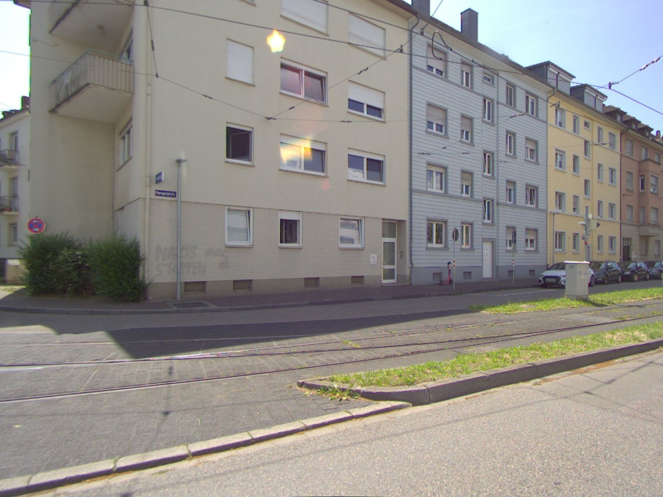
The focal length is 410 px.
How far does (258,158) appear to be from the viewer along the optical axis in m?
16.0

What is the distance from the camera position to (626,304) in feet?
42.5

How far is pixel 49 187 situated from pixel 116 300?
6.84m

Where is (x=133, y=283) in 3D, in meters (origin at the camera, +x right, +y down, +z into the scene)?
(-6.34, 1.09, 13.24)

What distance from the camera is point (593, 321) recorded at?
951 centimetres

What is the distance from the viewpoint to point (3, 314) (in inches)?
409

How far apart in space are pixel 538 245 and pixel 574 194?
24.7ft

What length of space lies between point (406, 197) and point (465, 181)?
17.8ft

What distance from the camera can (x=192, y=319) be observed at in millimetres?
9665

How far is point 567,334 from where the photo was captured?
743 cm

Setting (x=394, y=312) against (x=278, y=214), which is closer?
(x=394, y=312)

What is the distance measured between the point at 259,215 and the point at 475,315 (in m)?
9.20

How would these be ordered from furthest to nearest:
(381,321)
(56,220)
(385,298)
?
(56,220), (385,298), (381,321)

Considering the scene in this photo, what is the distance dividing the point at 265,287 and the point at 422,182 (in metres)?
10.5

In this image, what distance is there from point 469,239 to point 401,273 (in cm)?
603

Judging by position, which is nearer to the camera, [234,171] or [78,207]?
[234,171]

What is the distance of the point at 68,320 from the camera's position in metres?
9.38

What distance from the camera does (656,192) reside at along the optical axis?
1792 inches

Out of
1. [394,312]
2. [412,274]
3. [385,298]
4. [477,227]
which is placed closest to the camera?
[394,312]

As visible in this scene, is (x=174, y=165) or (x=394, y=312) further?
(x=174, y=165)

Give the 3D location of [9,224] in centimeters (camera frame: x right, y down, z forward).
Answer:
(-2159, -157, 2805)

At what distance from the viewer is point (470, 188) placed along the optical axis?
958 inches

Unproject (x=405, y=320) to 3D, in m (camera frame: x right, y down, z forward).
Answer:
(1.71, 1.61, 9.42)
